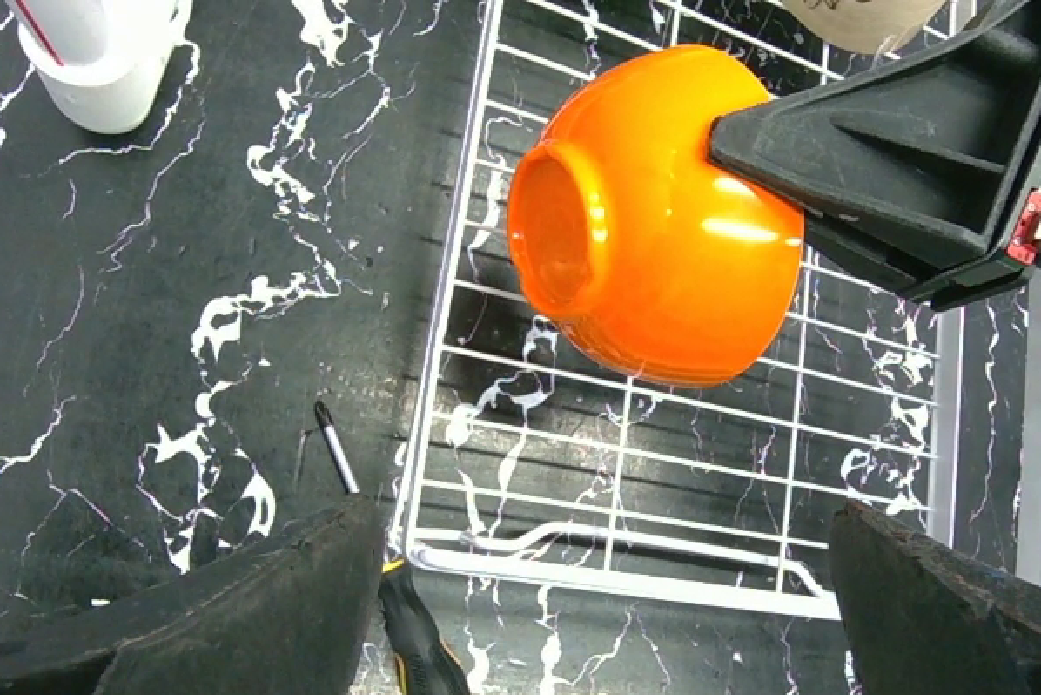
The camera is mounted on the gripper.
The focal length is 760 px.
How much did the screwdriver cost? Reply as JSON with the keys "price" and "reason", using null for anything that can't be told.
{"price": null, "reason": "The photo doesn't show what the screwdriver cost."}
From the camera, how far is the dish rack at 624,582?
Somewhere near 35 centimetres.
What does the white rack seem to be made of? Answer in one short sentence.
It seems to be made of metal wire with a white coating.
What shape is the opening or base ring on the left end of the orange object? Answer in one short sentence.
It is round, looking like an oval from this angle.
